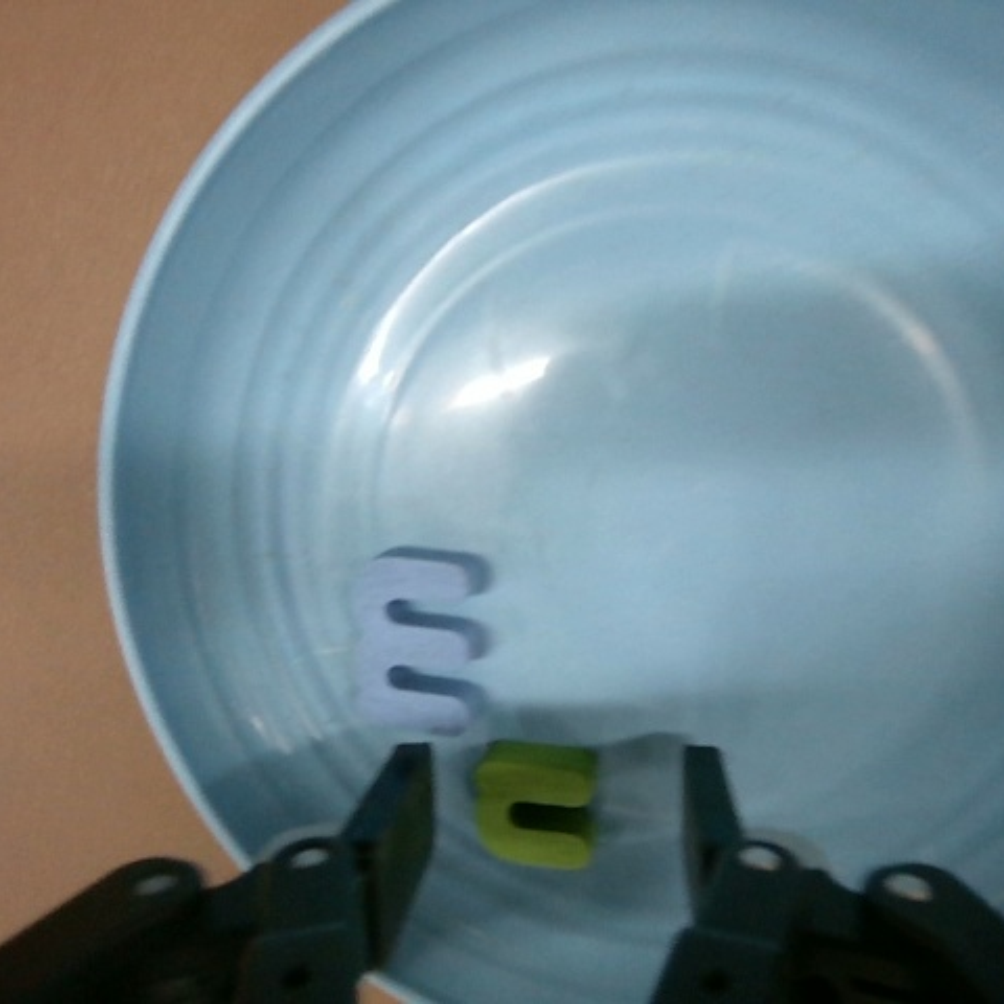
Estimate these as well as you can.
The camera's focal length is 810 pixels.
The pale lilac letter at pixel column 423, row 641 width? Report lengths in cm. 2.6 centimeters
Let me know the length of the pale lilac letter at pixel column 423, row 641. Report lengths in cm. 3.7 centimeters
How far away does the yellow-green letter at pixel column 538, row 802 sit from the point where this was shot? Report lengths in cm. 16.7 centimeters
